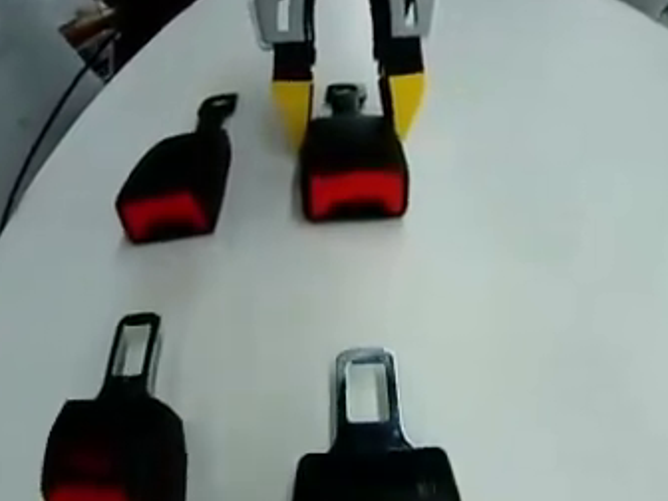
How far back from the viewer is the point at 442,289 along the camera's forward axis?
184 mm

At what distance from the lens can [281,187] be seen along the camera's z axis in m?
0.237

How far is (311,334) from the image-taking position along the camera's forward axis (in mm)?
171

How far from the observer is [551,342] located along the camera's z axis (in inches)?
6.41

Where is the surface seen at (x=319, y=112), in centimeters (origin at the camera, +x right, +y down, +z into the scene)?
(-1.2, -10.2, 29.7)

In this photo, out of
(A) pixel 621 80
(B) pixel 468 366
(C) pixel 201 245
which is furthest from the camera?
(A) pixel 621 80

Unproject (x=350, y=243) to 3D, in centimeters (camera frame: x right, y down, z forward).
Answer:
(0.8, -0.3, 20.5)

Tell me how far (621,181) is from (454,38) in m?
0.265

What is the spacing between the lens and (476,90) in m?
0.324

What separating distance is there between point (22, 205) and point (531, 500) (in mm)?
370

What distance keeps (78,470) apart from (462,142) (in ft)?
0.891

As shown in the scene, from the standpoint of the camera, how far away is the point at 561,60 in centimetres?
40.2

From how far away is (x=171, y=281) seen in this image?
7.71 inches

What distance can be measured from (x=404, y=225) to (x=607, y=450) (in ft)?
0.466

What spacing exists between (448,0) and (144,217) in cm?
58.4

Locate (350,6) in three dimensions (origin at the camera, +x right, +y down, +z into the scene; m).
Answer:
(0.016, -0.345, 0.521)

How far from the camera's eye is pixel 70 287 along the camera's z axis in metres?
0.200

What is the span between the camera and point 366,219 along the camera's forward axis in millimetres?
215

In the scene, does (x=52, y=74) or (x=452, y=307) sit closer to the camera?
(x=452, y=307)

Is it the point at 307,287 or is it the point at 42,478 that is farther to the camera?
the point at 307,287

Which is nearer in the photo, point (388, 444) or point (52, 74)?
point (388, 444)

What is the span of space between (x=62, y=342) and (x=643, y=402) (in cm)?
27.6

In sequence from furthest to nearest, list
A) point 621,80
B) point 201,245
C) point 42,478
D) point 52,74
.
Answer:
1. point 621,80
2. point 52,74
3. point 201,245
4. point 42,478
